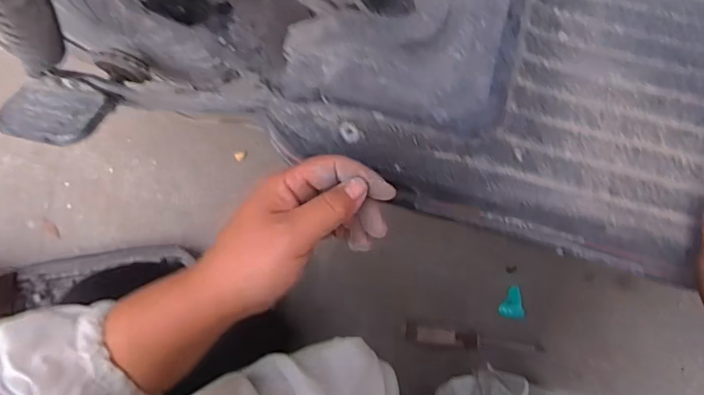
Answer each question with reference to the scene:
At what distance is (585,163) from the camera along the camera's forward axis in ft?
1.19

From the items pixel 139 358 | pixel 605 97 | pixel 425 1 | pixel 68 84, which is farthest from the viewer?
pixel 68 84

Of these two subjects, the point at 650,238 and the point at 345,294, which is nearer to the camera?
the point at 650,238

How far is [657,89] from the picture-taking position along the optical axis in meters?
0.37

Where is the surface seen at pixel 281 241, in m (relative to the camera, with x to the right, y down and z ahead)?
(-0.041, 0.025, 0.287)

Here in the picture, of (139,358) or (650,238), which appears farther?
(650,238)

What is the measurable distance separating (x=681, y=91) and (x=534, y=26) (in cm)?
13.1

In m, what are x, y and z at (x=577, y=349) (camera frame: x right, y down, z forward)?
(0.341, 0.227, 0.705)

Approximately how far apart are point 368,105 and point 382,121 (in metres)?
0.02

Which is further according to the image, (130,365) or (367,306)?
(367,306)

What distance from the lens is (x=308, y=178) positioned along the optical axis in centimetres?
30.8

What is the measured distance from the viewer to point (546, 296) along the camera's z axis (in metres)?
0.69

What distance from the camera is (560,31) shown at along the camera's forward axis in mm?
380

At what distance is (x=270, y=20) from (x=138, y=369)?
0.951 ft

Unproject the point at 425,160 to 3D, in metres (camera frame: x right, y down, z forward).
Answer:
(0.058, -0.030, 0.366)

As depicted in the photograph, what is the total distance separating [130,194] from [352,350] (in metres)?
0.59

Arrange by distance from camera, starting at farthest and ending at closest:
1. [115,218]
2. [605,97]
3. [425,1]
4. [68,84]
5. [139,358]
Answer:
[115,218], [68,84], [605,97], [425,1], [139,358]

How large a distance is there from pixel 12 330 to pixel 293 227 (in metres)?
0.18

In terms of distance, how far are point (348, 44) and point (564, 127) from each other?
7.26 inches

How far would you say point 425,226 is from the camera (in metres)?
0.71

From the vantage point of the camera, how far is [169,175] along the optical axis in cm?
77.6

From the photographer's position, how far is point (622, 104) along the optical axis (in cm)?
37.0

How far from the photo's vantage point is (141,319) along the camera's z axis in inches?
11.61
